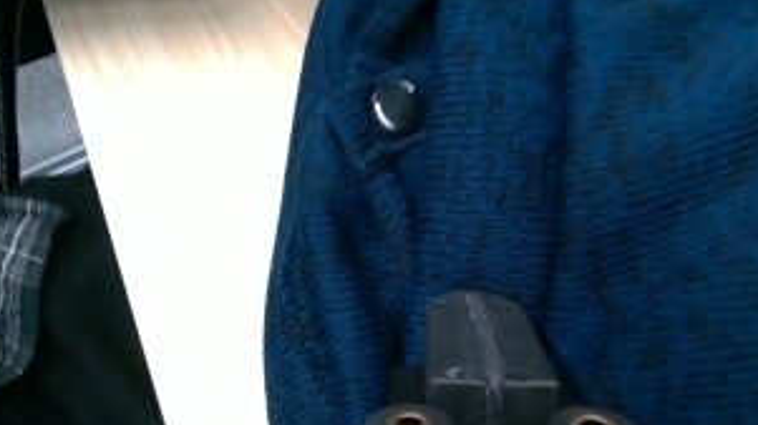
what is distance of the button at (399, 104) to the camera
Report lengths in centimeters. 12.8 cm
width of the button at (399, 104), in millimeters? 12 mm
